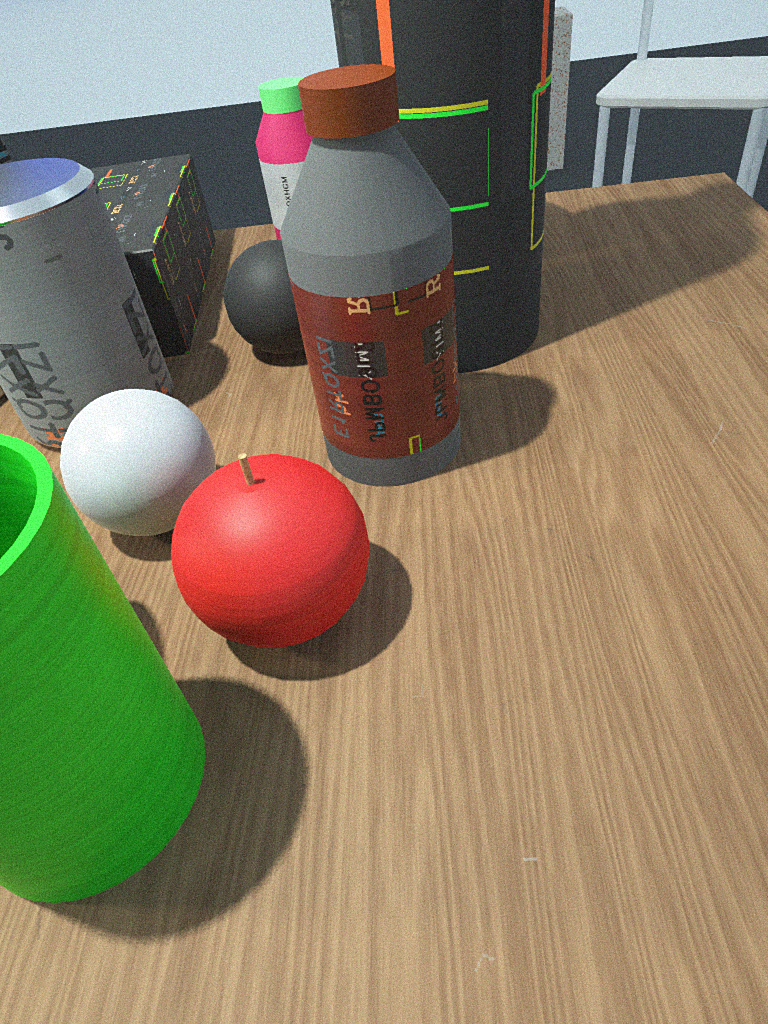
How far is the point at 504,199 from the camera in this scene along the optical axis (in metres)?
0.28

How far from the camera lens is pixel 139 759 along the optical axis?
165 mm

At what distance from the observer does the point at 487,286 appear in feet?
1.01

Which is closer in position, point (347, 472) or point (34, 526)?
point (34, 526)

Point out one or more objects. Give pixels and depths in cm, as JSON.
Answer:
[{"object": "bottle", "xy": [373, 284], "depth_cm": 22.1}]

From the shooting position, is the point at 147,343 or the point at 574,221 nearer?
the point at 147,343

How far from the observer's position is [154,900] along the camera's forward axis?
17.4 centimetres

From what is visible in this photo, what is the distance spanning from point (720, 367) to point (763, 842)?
0.22m

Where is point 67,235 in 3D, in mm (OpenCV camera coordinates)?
(-125, -109, 267)

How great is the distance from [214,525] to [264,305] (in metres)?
0.17

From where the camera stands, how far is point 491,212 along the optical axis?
28.6cm

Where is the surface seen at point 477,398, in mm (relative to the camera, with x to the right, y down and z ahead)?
(44, -53, 320)

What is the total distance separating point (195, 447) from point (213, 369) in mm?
129

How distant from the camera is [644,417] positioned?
29.5 cm

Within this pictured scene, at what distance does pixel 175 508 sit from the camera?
0.25 m

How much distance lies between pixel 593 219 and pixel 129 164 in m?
0.31

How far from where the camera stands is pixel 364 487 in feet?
0.93

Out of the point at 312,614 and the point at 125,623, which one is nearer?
the point at 125,623
